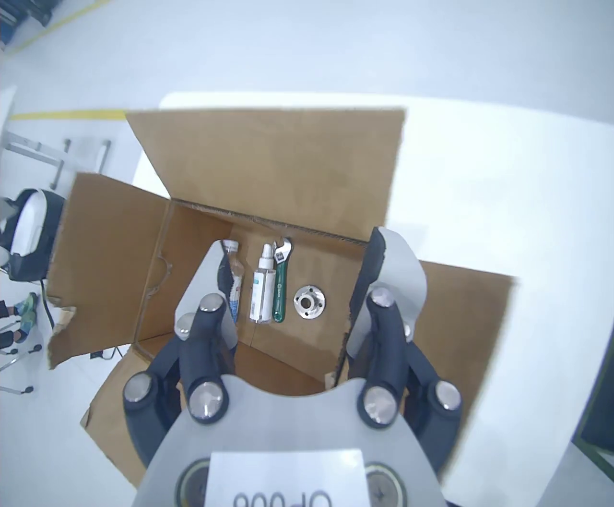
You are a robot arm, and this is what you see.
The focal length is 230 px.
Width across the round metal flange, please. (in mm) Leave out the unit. 58
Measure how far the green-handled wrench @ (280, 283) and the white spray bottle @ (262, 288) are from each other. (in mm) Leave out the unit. 37
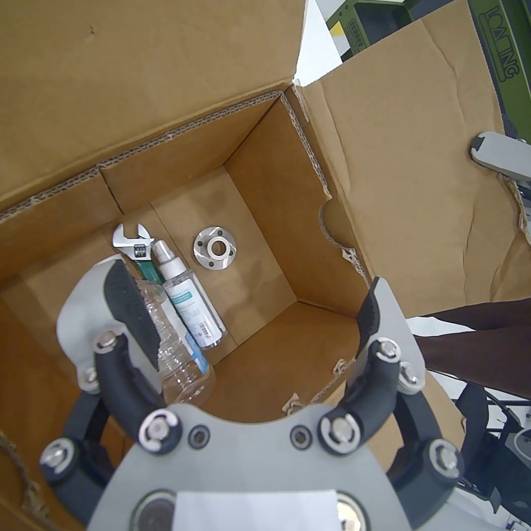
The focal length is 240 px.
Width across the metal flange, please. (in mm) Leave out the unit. 54
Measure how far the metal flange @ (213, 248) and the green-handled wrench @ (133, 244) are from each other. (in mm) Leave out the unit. 92
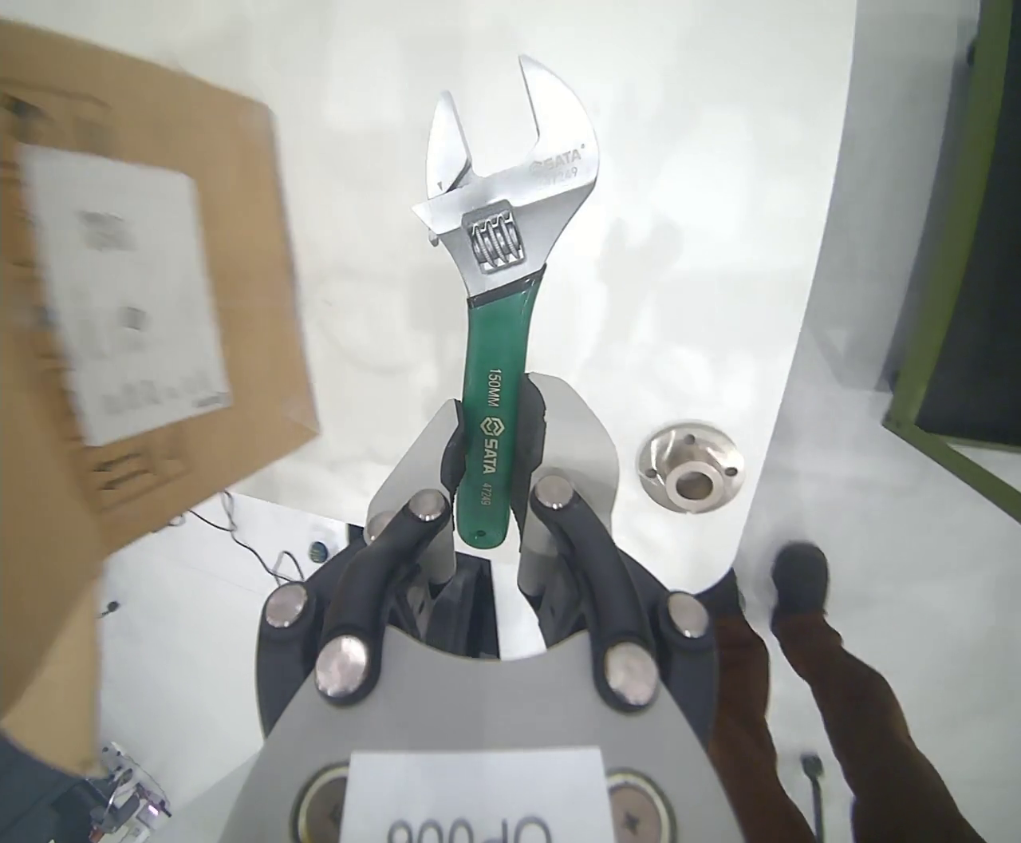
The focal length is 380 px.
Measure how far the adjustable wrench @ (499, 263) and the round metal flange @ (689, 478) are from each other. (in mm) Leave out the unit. 171
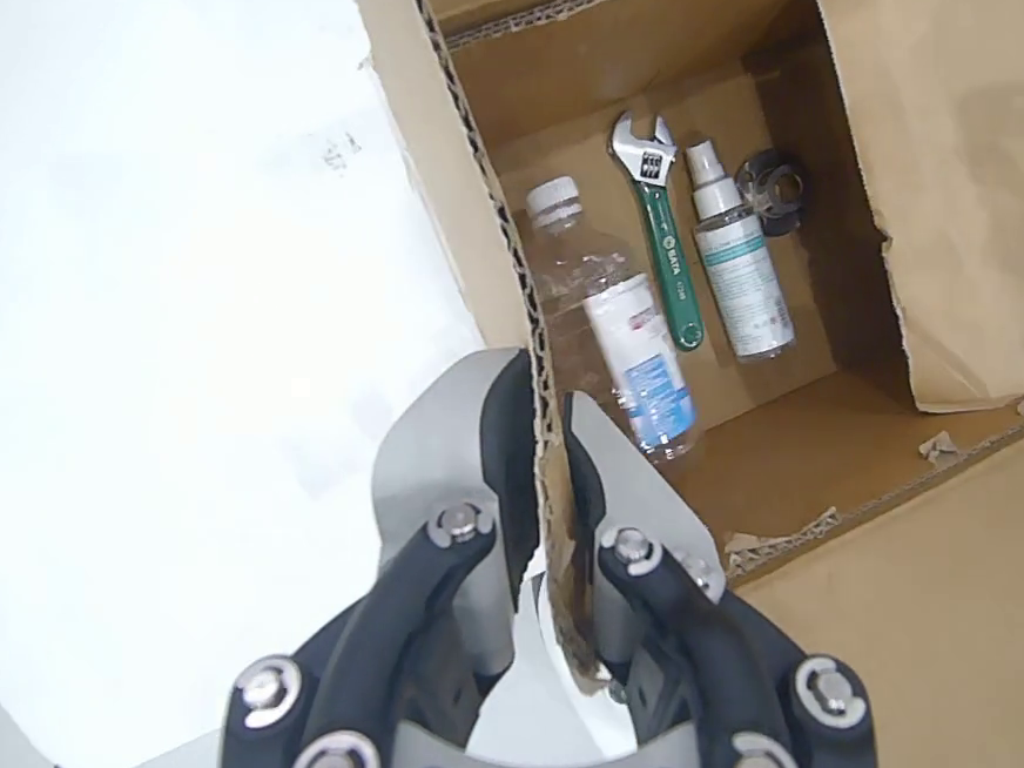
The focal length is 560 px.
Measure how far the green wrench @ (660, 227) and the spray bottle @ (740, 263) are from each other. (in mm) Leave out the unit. 52
